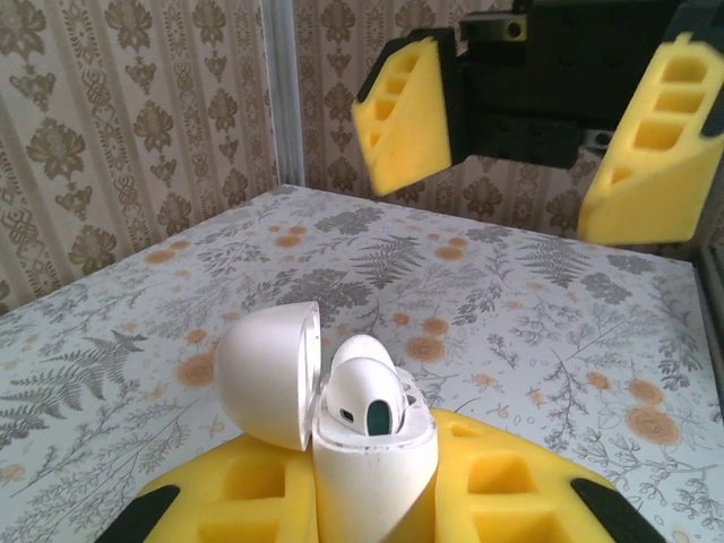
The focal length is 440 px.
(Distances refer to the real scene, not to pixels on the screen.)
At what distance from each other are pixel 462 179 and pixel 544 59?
0.608 metres

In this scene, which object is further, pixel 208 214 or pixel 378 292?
pixel 208 214

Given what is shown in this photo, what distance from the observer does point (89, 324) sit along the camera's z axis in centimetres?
48.6

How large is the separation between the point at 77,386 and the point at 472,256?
0.488 m

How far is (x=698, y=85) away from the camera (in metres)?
0.121

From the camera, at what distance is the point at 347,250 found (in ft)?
2.098

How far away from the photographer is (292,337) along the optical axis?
0.067 meters

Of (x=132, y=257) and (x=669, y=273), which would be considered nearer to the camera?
(x=669, y=273)

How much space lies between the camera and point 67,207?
0.552 m

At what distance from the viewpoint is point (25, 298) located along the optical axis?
1.741 ft

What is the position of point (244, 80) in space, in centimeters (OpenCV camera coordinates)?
(-21.3, -33.8, 77.3)

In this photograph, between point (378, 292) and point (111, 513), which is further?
point (378, 292)

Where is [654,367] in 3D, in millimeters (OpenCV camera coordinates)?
(279, 92, 422)

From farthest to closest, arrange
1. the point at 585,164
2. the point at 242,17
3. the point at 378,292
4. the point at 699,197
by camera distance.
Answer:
the point at 242,17, the point at 585,164, the point at 378,292, the point at 699,197

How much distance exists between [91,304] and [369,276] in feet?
1.107

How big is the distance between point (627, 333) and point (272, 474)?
49.6cm

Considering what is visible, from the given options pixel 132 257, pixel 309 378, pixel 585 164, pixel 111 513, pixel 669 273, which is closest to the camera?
pixel 309 378

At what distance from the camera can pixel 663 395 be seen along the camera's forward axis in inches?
15.33

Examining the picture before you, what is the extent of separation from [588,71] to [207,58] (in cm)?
67.6

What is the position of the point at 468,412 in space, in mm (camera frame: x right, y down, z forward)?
(88, 119, 374)

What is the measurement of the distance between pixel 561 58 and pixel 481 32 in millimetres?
38

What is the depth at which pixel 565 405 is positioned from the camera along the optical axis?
0.381 metres

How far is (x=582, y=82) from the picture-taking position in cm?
17.3
